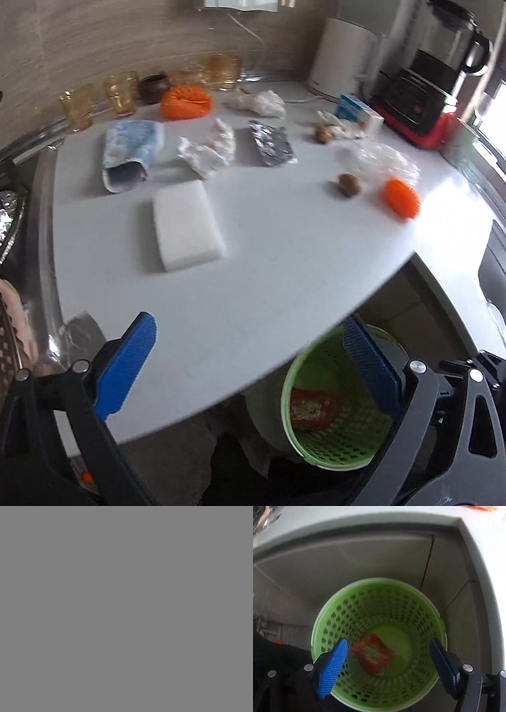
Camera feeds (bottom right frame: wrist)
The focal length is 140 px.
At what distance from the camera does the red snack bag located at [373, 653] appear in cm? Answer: The red snack bag located at [373, 653] sits about 46.4 centimeters away.
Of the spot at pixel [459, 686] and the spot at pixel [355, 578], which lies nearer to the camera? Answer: The spot at pixel [459, 686] is nearer.
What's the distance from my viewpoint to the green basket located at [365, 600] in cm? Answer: Maybe 35.0 centimeters.
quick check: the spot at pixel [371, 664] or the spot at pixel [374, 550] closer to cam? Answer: Looks like the spot at pixel [374, 550].
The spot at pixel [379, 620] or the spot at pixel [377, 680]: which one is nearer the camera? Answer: Should be the spot at pixel [377, 680].
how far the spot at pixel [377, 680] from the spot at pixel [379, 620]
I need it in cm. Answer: Around 21.0 centimeters, point to point.
